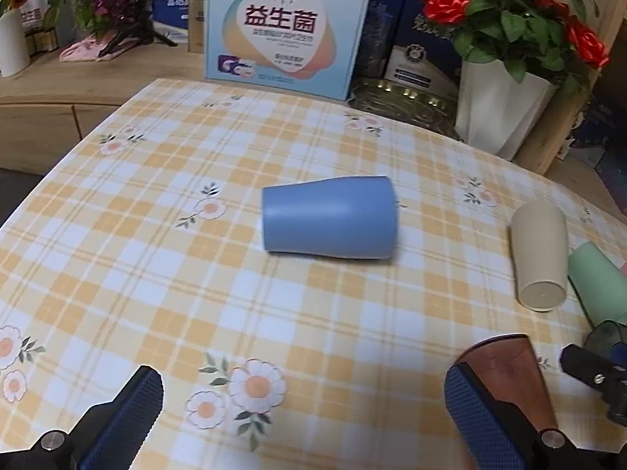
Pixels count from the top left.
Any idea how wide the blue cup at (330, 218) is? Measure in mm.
approximately 64 mm
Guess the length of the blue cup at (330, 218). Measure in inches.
approximately 4.2 in
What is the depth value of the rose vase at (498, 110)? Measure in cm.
approximately 45.5 cm
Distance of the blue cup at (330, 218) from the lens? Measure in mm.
approximately 266 mm
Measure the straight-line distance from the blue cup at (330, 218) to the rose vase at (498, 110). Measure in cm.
approximately 40.6 cm
